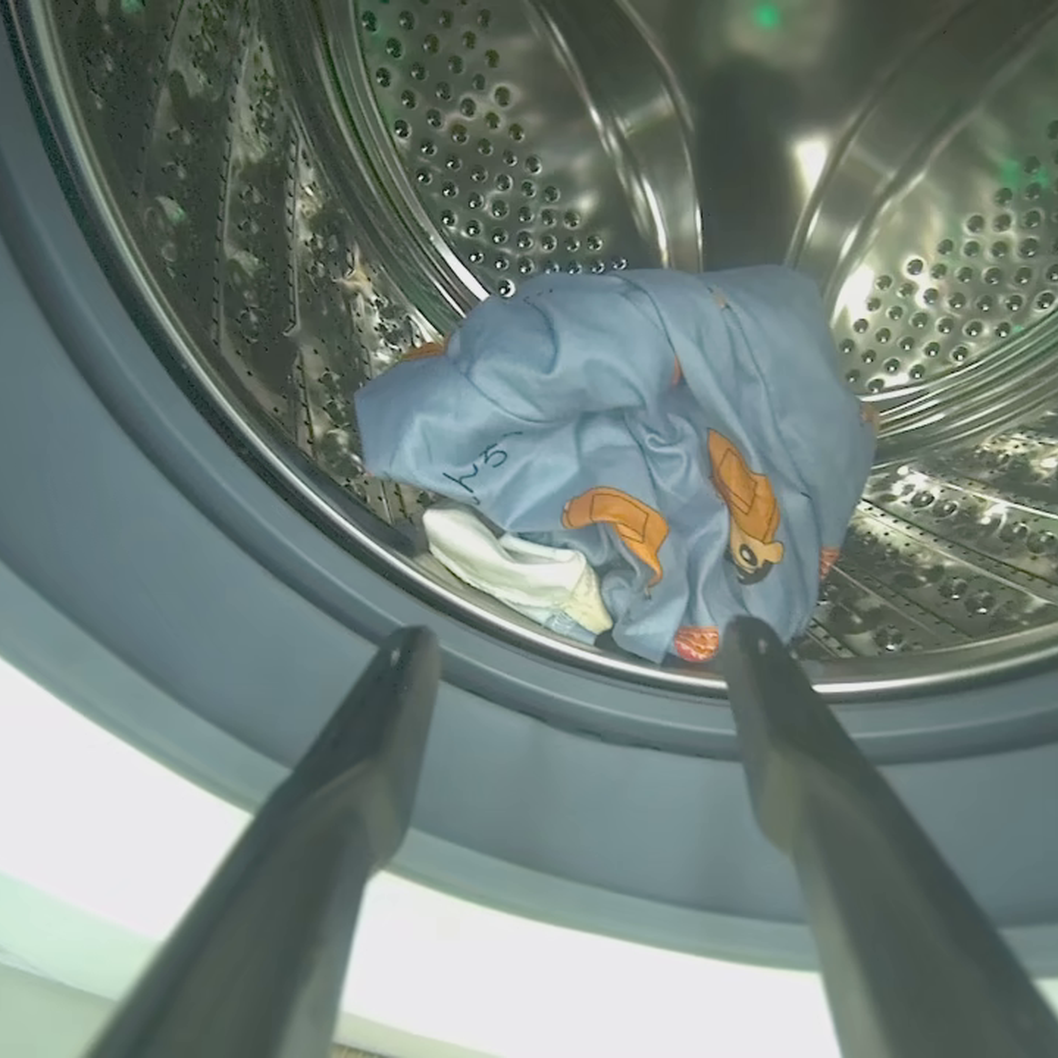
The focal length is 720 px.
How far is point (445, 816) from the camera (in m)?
0.168
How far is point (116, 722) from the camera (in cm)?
13.1
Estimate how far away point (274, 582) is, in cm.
17.0
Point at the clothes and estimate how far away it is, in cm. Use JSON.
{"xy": [616, 443], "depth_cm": 20.1}
